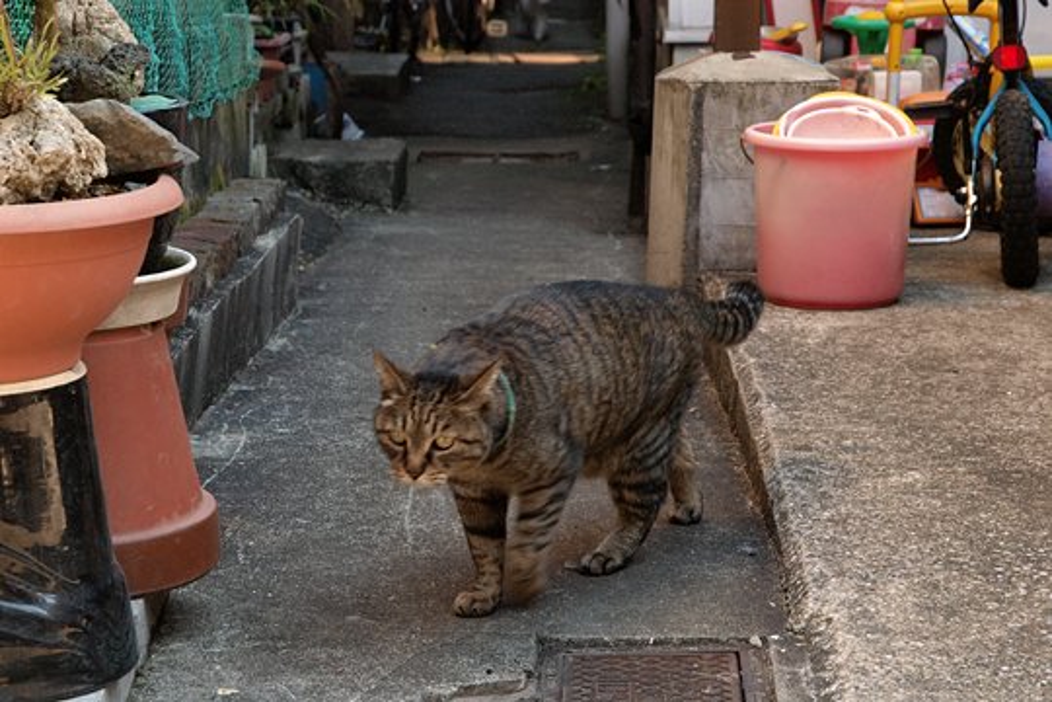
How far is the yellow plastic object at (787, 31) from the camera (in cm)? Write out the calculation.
Edges: (761, 35), (807, 29)
True span ≈ 21.4 cm
Span in pixels = √((807 − 761)² + (35 − 29)²) = 46 px
Focal length ≈ 1820 px
Depth = focal length × true span / span in pixels = 1820 × 21.4 / 46 = 846.7 cm
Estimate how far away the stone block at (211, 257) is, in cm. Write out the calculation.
Edges: (251, 236), (194, 300)
True span ≈ 28.3 cm
Span in pixels = √((251 − 194)² + (300 − 236)²) = 86 px
Depth = focal length × true span / span in pixels = 1820 × 28.3 / 86 = 598.9 cm
